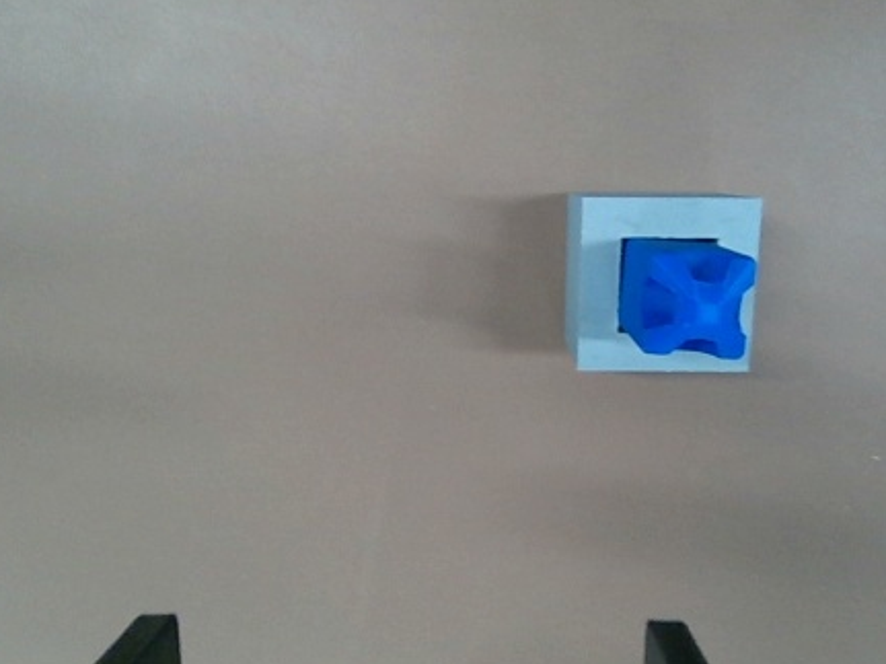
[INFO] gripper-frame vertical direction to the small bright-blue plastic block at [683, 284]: up
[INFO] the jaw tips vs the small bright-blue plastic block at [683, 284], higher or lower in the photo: lower
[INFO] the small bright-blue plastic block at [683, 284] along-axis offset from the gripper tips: 0.20 meters
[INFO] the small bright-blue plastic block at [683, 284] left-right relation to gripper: right
